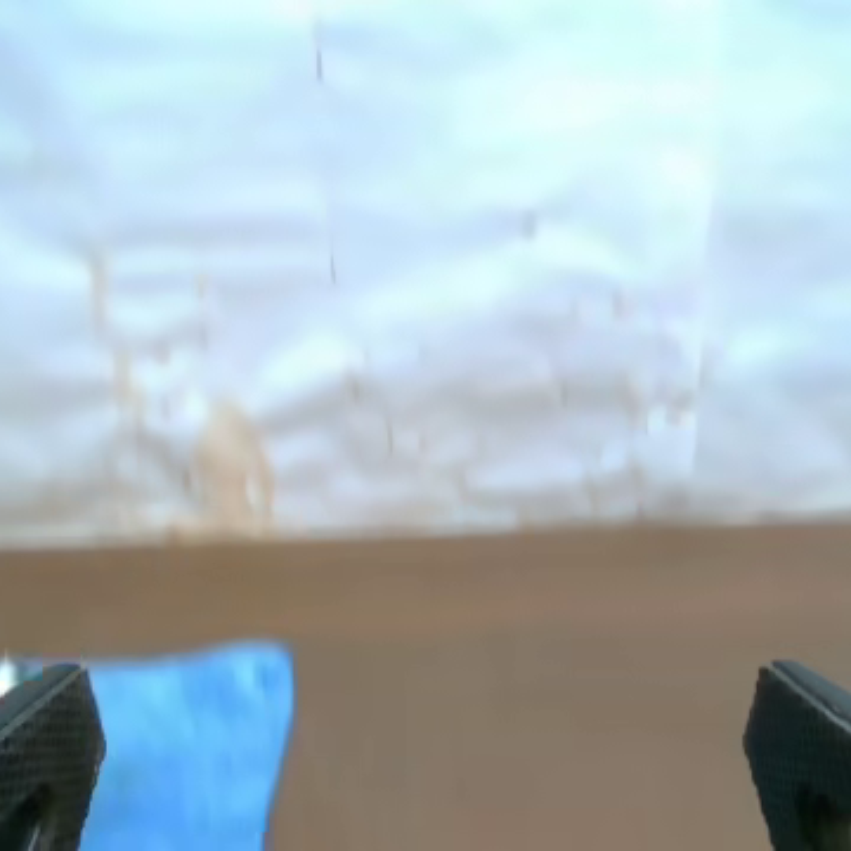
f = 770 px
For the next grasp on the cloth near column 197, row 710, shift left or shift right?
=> left
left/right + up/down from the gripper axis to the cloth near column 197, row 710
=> left: 13.4 centimeters, then down: 26.6 centimeters
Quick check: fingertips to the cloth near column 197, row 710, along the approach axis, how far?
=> 24.0 centimeters
